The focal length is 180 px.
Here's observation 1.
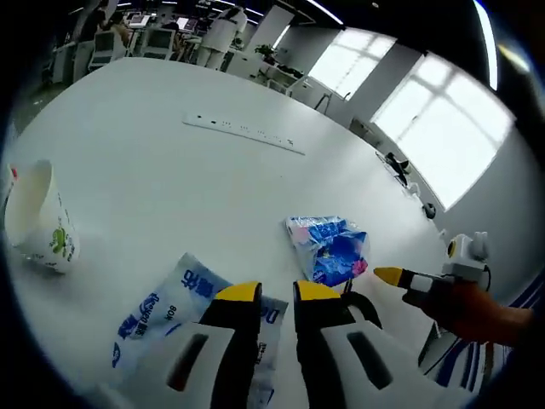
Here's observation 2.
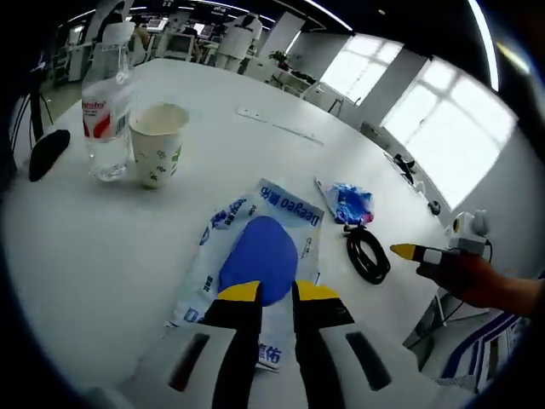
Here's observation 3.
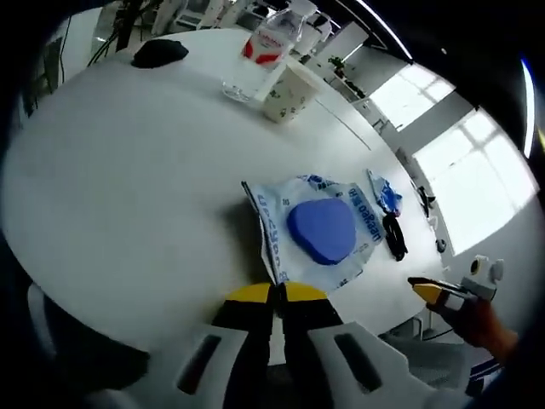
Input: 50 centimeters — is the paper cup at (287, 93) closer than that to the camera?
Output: yes
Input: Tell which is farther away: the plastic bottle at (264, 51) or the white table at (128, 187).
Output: the plastic bottle
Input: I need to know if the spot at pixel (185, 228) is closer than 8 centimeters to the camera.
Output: no
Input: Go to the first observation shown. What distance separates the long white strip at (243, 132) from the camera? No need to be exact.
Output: 35 centimeters
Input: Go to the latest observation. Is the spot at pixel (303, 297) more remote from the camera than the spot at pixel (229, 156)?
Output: no
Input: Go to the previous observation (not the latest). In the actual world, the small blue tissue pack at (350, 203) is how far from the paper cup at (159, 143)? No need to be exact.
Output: 34 centimeters
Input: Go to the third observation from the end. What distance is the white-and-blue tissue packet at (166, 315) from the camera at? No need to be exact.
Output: 10 centimeters
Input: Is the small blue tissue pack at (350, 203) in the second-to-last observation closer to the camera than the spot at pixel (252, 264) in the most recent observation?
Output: no
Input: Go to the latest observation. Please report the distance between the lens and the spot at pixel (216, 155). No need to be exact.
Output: 16 centimeters
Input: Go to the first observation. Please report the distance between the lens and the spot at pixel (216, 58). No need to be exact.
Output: 183 centimeters
